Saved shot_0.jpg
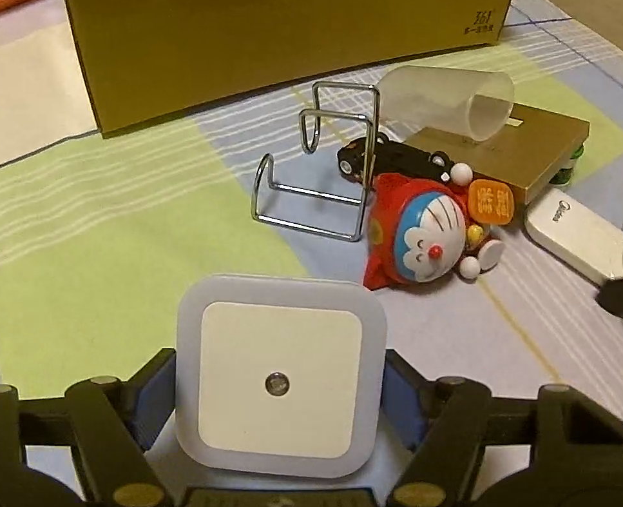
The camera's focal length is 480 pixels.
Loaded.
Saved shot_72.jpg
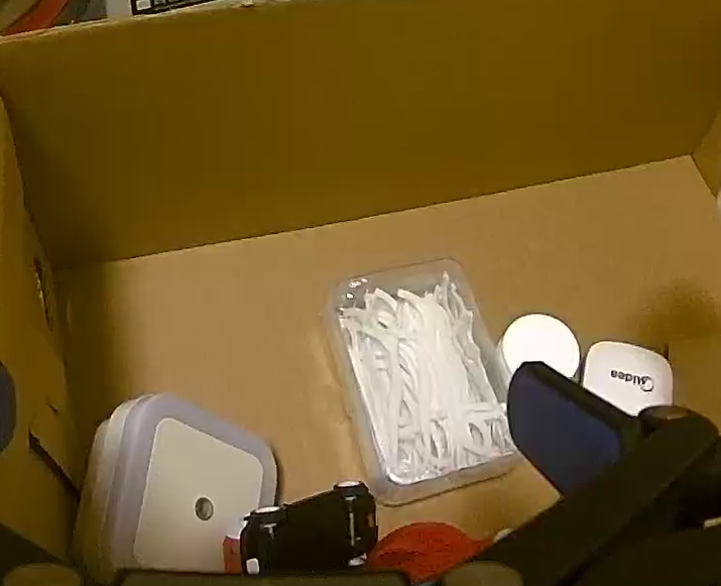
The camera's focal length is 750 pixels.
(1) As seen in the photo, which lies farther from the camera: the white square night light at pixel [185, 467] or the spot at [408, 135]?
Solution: spot at [408, 135]
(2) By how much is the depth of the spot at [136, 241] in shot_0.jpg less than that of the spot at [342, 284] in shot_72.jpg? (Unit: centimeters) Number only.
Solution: 6.3
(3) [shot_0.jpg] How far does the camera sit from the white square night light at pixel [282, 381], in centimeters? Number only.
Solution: 13.4
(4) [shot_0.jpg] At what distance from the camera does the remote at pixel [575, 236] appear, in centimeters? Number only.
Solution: 22.7
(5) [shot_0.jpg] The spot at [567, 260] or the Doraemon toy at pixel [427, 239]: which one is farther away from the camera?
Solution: spot at [567, 260]
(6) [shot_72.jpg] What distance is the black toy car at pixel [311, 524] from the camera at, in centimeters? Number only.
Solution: 22.6
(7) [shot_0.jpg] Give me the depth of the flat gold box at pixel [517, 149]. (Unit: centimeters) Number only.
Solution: 23.5
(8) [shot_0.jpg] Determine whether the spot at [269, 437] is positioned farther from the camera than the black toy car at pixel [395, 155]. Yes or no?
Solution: no
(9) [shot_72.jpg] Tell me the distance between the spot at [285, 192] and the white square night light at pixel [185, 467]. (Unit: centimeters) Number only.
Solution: 12.3
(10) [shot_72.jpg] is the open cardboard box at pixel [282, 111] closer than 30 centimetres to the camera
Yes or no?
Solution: yes
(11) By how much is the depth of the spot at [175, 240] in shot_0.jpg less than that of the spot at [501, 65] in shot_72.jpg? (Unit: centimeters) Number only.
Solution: 4.4
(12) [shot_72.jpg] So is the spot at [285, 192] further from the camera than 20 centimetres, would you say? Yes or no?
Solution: yes
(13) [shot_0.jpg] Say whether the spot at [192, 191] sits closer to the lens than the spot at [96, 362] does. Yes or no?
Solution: no
